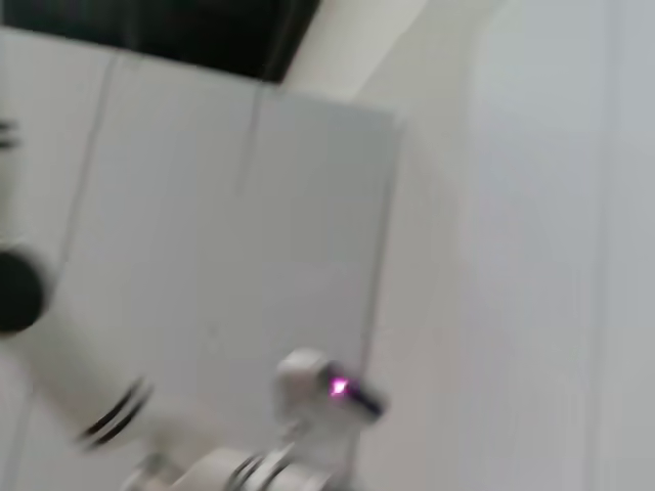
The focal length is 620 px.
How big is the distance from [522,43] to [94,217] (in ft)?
3.154

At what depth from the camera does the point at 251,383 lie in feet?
4.538

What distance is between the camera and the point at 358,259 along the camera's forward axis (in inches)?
58.76

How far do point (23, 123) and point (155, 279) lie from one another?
0.463 m

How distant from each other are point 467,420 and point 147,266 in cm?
78.1

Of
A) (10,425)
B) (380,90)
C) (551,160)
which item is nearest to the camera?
(551,160)

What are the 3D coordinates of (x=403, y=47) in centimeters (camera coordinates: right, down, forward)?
(18.8, -54.3, 168.8)

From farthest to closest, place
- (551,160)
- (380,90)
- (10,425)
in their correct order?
(380,90) > (10,425) > (551,160)

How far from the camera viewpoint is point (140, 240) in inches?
55.32

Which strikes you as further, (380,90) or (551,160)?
(380,90)

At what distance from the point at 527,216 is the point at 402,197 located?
56.1cm

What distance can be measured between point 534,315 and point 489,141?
0.368 meters

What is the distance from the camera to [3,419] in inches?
49.51

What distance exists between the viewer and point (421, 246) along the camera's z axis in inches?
52.50

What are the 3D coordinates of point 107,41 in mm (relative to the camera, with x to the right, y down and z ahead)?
(-1602, -1461, 4427)

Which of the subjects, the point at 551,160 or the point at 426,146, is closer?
the point at 551,160

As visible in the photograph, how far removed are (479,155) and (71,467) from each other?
101.2cm

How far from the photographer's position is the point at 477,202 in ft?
3.694

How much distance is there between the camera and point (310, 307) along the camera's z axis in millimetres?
1447

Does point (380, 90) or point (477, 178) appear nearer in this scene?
point (477, 178)

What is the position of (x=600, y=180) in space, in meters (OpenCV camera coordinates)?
(0.345, -0.087, 0.812)

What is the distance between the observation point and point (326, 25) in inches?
109.38

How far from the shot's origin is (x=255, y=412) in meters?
1.369
